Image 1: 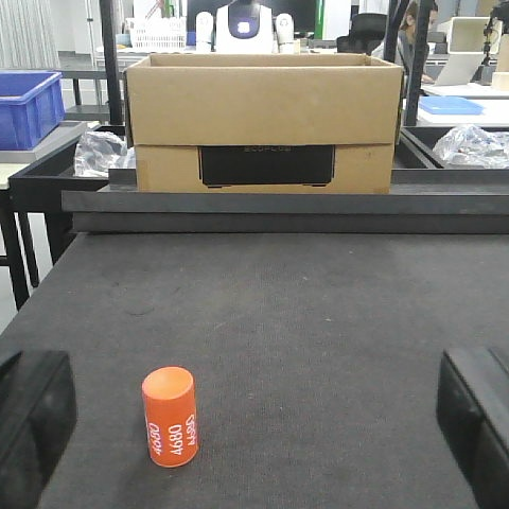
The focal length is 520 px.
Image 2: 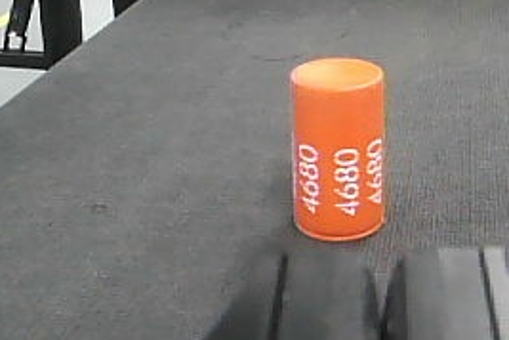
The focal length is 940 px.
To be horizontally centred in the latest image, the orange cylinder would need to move left.
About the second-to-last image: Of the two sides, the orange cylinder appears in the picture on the left.
